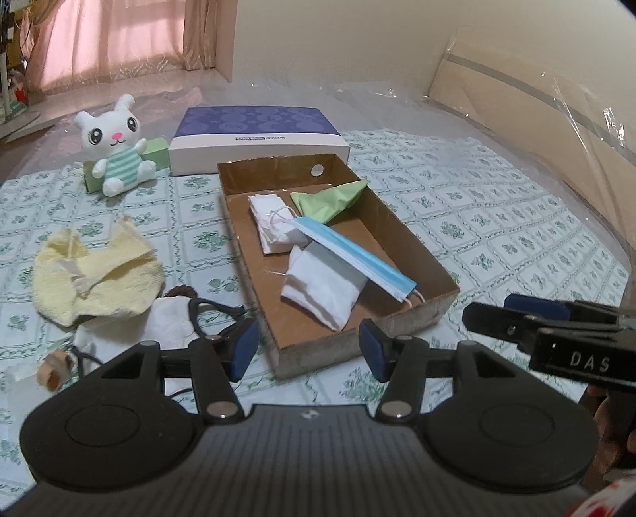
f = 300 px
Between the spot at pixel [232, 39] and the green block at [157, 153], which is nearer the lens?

The green block at [157, 153].

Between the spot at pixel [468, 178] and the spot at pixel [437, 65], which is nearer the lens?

The spot at pixel [468, 178].

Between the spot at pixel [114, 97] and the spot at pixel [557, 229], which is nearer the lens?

The spot at pixel [557, 229].

